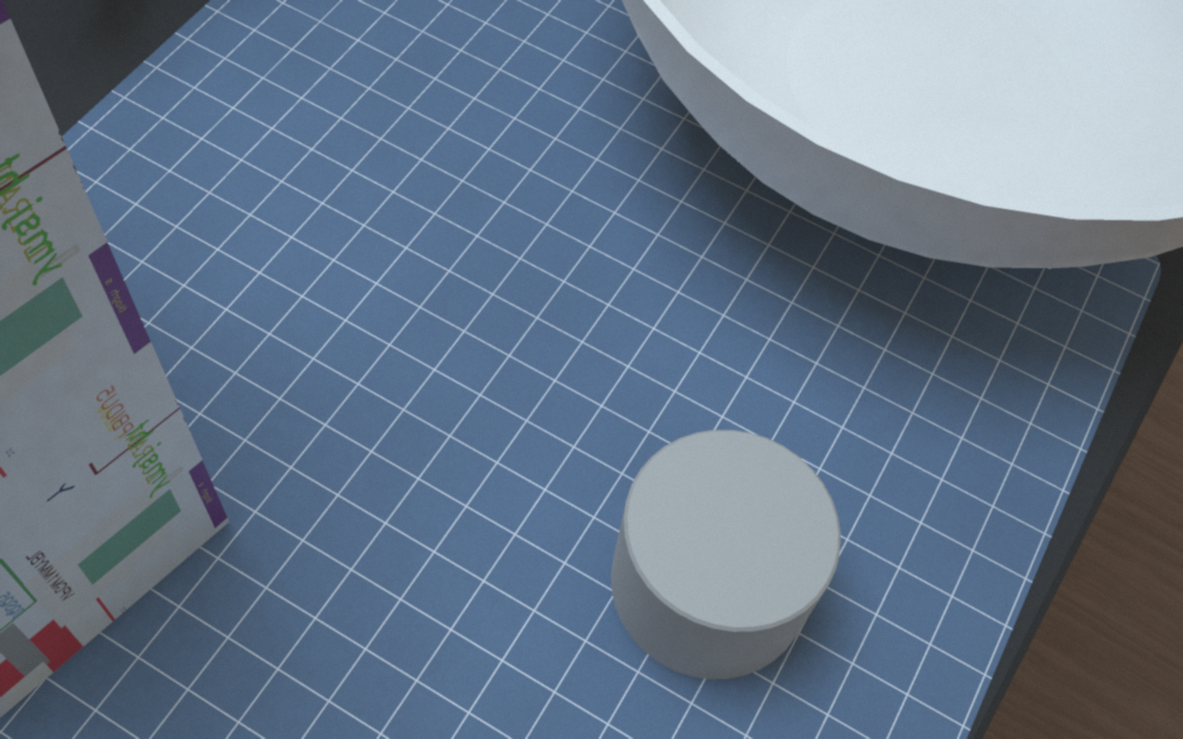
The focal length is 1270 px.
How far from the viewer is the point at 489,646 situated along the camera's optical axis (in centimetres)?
25.6

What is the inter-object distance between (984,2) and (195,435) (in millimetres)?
243

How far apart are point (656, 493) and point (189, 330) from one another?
0.388 ft

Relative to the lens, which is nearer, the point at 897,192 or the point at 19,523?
the point at 19,523

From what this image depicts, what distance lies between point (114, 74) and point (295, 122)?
0.050 metres

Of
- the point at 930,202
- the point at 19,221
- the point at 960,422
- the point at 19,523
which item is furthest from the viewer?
the point at 960,422

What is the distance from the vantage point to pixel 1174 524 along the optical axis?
1050 mm

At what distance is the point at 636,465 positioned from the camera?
27.9 cm

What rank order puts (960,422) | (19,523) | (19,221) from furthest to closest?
(960,422)
(19,523)
(19,221)

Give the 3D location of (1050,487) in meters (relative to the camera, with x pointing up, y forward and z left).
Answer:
(-0.026, 0.283, -0.103)

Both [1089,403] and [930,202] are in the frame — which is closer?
[930,202]

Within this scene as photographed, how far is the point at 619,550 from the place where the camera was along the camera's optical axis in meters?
0.247

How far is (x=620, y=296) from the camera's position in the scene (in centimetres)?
30.2

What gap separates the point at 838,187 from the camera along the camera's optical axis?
0.825 feet

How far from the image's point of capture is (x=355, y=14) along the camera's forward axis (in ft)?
1.122

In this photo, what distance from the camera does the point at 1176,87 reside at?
330mm

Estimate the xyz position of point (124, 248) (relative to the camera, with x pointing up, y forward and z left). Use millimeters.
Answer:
(29, 299, 110)

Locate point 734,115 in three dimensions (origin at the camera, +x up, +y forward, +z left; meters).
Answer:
(0.051, 0.255, -0.029)

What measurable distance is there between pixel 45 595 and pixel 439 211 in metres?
0.130

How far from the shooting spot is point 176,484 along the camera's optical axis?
23.8 cm

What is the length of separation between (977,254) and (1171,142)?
95 mm

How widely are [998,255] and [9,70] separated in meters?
0.188
